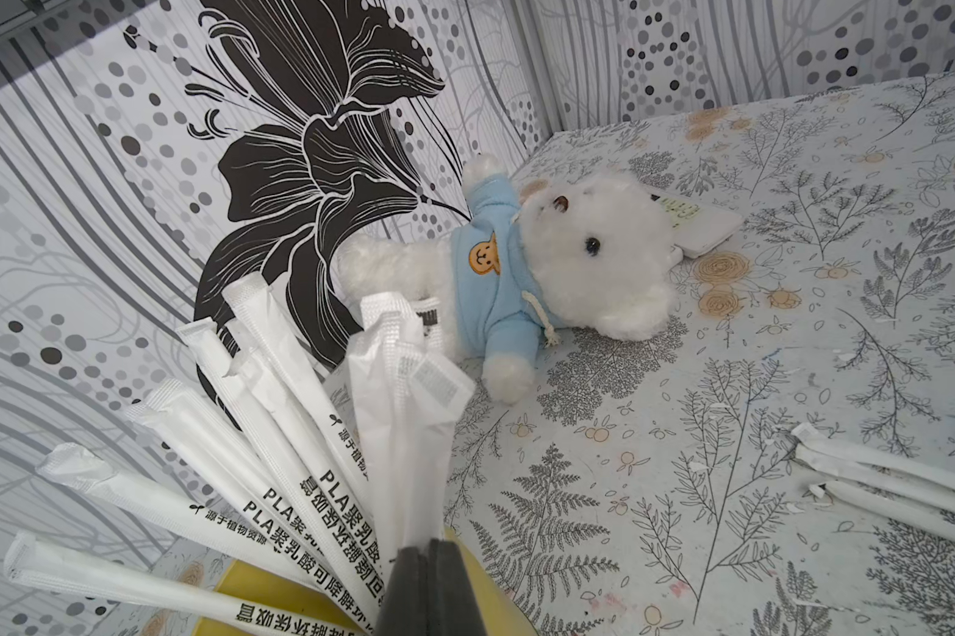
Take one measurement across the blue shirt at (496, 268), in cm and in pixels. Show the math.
Physical span ≈ 15.9 cm
Opposite edges: (490, 177), (503, 352)
Span in the image = √((503 - 490)² + (352 - 177)²) = 175 px
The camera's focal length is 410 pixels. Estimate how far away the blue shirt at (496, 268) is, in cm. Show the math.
Distance = focal length × physical span / span in the image = 410 × 15.9 / 175 = 37.3 cm
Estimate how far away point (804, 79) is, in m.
0.490
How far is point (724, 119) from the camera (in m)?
0.493
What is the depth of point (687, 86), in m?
0.571
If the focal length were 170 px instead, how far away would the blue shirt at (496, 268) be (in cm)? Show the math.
Distance = focal length × physical span / span in the image = 170 × 15.9 / 175 = 15.4 cm
